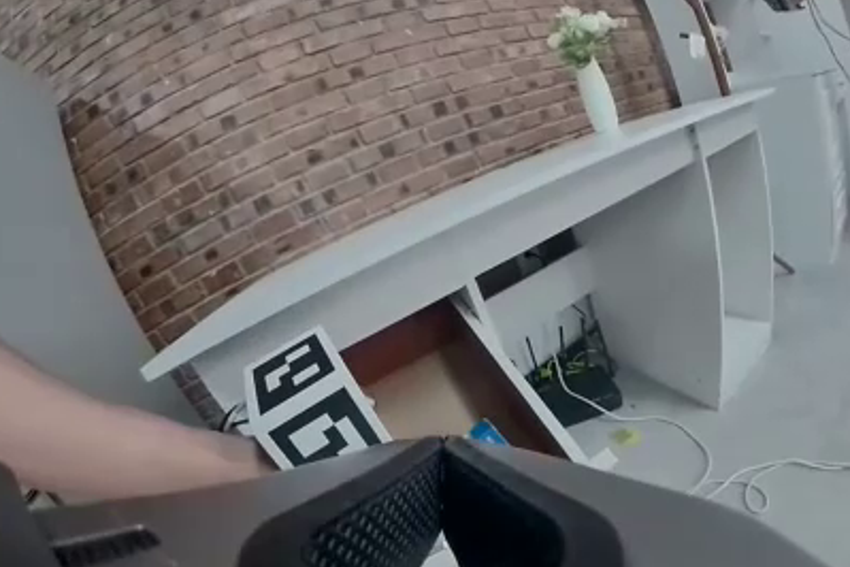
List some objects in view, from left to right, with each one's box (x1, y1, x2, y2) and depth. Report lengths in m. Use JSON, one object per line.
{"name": "white desk", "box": [143, 90, 773, 460], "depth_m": 0.597}
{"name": "white flower bouquet", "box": [547, 6, 626, 68], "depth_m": 0.599}
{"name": "white vase", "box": [575, 60, 620, 134], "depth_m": 0.682}

